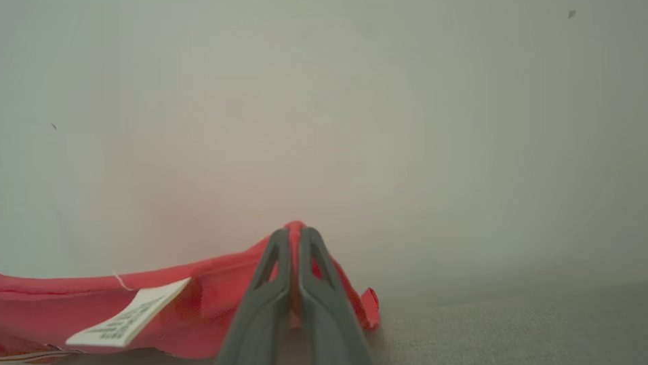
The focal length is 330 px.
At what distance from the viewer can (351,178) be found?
39.0cm

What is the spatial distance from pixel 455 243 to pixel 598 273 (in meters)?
0.17

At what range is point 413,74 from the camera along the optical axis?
0.35 meters

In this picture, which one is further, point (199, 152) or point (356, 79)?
point (199, 152)

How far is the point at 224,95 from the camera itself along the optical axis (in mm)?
385

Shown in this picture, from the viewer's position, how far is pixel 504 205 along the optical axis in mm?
371

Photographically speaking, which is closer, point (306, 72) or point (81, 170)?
point (306, 72)

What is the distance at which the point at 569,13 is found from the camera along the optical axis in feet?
1.03

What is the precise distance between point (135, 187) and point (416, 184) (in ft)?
1.20

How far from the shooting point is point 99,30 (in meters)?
0.38

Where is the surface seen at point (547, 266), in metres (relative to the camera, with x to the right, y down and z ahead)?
(0.260, 0.097, 0.382)

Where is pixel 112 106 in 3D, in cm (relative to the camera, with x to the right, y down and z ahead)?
(-26.1, -9.4, 40.9)

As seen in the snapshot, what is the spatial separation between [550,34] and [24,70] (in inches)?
23.30

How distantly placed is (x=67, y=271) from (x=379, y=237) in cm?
51.2

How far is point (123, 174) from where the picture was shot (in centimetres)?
43.5

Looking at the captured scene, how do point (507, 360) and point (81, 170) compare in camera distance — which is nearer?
point (507, 360)

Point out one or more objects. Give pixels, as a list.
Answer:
- white label [127, 323]
- garment [43, 306]

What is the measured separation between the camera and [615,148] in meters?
0.34
